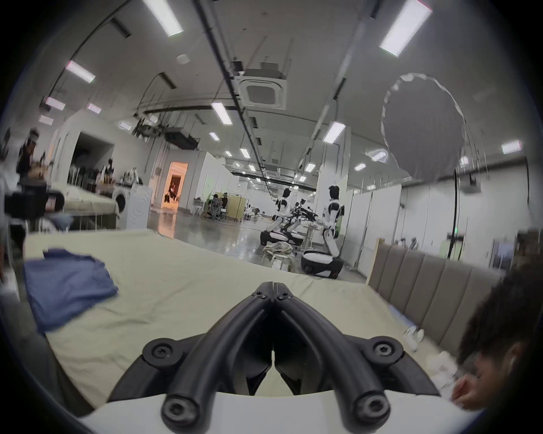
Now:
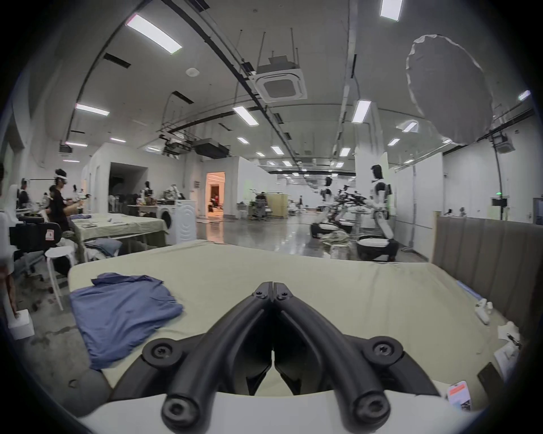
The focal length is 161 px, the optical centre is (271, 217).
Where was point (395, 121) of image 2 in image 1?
[365, 148]
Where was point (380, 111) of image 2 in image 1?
[352, 136]
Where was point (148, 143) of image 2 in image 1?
[121, 119]
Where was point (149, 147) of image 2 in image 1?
[121, 123]
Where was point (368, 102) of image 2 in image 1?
[343, 126]
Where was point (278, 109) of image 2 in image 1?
[255, 113]
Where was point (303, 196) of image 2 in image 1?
[260, 202]
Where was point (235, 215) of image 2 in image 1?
[189, 210]
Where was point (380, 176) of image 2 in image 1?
[336, 197]
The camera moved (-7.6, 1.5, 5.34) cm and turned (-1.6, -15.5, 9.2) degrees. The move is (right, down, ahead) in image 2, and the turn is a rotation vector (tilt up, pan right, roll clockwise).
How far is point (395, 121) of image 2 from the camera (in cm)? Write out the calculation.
Same point in image 1: (365, 148)
Lens distortion: too large to triangulate
Depth ≈ 518.9 cm
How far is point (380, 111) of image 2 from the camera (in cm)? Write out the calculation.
Same point in image 1: (352, 136)
Lens distortion: too large to triangulate
Depth ≈ 494.8 cm
